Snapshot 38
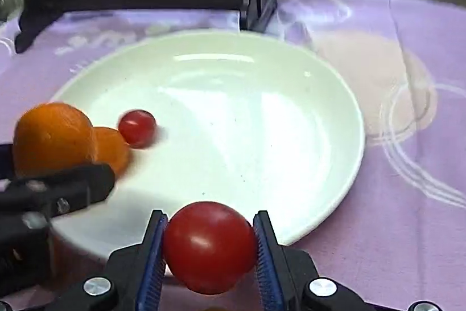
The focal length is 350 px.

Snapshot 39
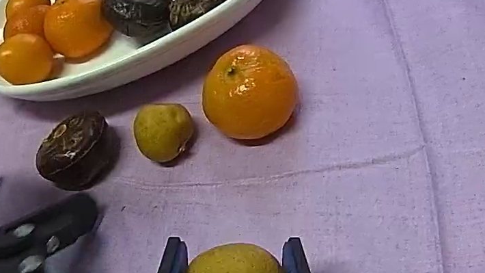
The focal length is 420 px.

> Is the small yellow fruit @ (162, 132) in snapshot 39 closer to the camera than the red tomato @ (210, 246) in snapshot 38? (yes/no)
no
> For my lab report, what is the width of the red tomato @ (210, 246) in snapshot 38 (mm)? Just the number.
29
